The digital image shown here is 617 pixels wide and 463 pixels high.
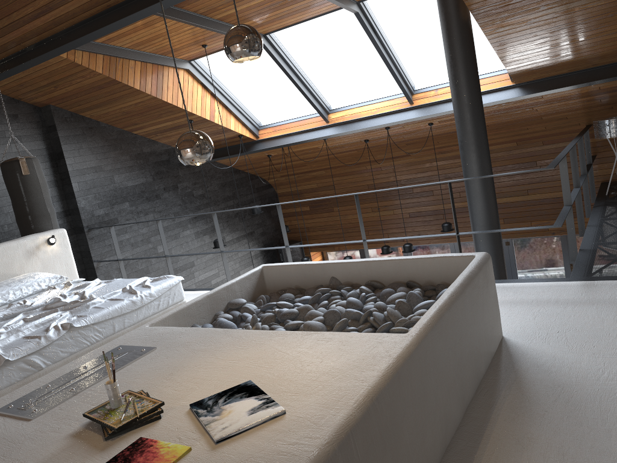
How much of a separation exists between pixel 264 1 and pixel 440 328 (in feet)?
14.1

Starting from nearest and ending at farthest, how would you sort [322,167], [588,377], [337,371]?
[337,371] < [588,377] < [322,167]

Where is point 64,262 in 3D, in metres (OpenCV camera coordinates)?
(-2.56, 0.34, 5.62)

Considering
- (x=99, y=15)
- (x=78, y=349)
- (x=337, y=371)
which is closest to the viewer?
(x=337, y=371)

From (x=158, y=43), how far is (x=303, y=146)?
306 centimetres

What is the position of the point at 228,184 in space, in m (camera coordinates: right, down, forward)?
(-1.50, -0.85, 9.95)

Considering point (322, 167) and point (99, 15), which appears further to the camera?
point (322, 167)

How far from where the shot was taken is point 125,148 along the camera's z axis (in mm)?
8055

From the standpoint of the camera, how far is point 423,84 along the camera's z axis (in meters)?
7.06

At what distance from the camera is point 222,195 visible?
32.1ft

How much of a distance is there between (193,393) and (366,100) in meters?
6.01

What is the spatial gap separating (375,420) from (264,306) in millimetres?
1980

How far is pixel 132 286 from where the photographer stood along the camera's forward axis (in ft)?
14.1

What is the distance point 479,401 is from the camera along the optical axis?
2.78 metres

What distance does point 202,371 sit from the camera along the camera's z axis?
241 cm

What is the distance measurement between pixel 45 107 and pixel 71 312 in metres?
4.46

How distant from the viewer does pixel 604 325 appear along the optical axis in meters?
3.37

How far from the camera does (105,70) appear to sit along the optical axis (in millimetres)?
6209

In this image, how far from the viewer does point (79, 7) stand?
4827 millimetres

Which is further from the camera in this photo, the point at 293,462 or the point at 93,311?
the point at 93,311

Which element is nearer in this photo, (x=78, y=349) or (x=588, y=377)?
(x=588, y=377)

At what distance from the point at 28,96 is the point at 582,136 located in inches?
273

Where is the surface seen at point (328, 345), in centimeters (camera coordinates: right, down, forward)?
(9, 52, 242)
